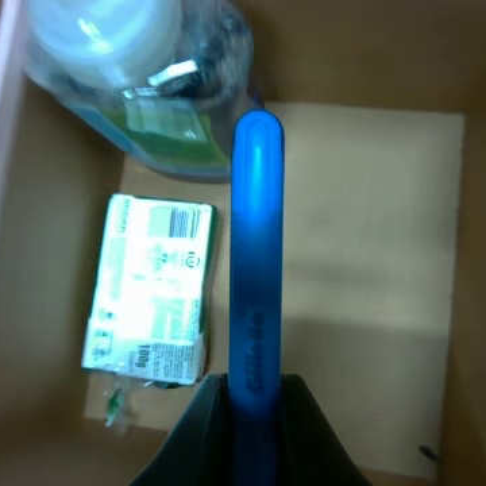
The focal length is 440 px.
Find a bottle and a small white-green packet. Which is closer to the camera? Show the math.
Bottle: pixel (141, 61), depth: about 13.1 cm
Small white-green packet: pixel (143, 332), depth: about 20.6 cm
Depths: 13.1 < 20.6
Closer: bottle
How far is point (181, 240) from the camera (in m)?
0.209
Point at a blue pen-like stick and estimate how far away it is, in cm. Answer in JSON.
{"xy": [258, 147], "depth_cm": 8.4}
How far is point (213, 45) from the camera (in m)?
0.142
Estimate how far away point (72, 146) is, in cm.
19.6
